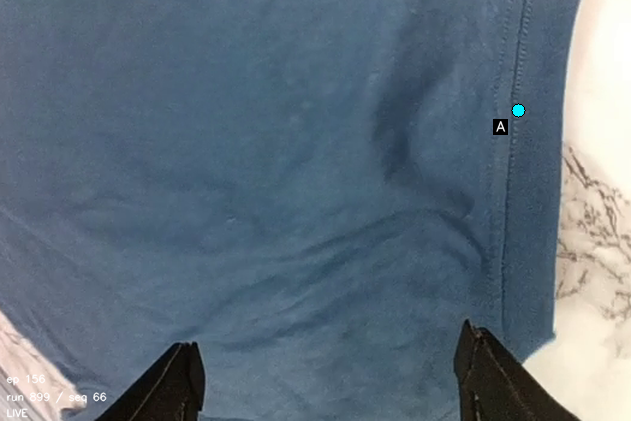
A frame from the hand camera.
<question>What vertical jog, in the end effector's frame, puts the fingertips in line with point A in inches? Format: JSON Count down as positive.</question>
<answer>{"down_in": -1.6}</answer>
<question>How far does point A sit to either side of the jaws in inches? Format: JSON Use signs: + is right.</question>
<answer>{"right_in": 2.9}</answer>
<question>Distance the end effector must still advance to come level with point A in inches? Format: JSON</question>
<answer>{"result_in": 2.8}</answer>
